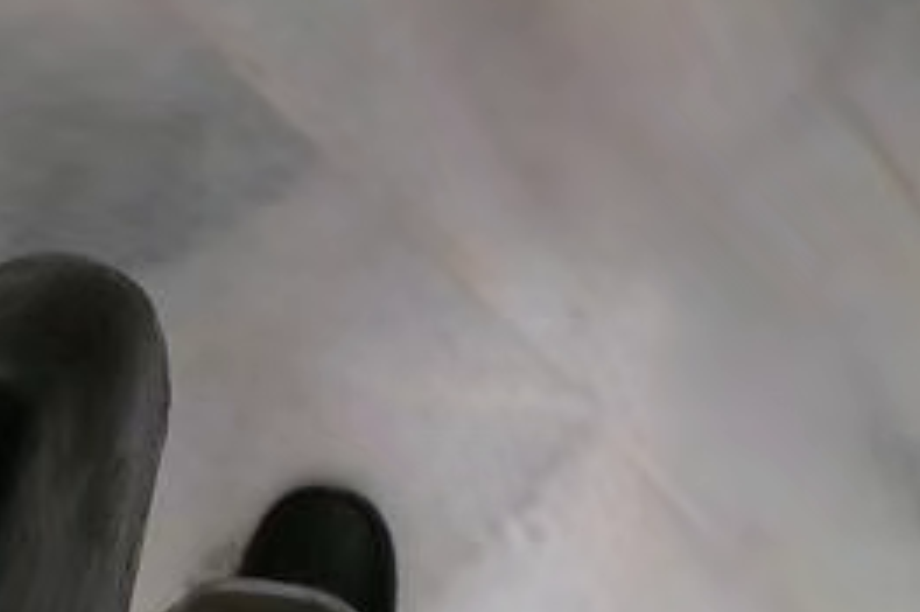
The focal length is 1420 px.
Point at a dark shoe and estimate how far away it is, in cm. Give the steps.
Position in the image: (327, 540)
Edge pixels: (263, 517), (394, 576)
Apparent size = sqrt((394 - 263)^2 + (576 - 517)^2) = 144 px
Physical size: about 6.3 cm
Distance from the camera = focal length * physical size / apparent size = 1420 * 6.3 / 144 = 62.1 cm
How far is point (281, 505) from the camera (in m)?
0.630
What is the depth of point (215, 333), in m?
0.648
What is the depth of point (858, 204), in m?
0.676
